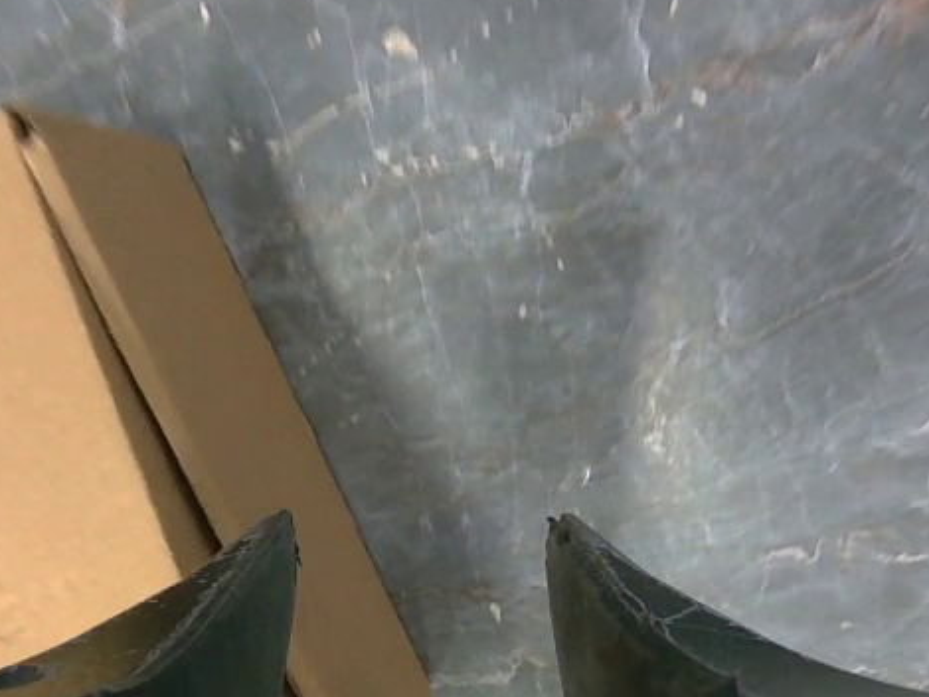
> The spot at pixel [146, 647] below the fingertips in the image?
yes
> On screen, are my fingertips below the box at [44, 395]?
yes
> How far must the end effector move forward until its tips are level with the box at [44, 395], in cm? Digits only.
3
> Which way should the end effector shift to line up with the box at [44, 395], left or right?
left
